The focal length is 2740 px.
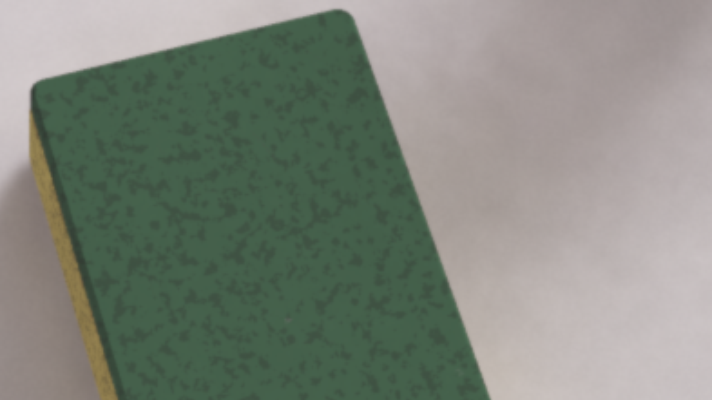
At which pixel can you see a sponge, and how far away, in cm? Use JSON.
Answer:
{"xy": [265, 303], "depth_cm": 50.0}

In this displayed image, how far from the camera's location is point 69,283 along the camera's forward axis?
52.4cm

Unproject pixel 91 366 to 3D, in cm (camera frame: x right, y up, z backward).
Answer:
(-5.0, -3.2, -52.2)

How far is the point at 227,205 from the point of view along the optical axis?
0.507 meters

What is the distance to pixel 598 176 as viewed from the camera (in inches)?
21.80

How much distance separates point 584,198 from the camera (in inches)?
21.71

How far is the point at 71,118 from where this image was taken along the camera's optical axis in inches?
20.12

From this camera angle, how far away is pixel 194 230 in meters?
0.505

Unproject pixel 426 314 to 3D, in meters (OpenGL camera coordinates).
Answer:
(0.013, -0.021, -0.503)

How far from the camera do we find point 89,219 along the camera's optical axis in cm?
50.3

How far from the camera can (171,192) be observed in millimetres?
507
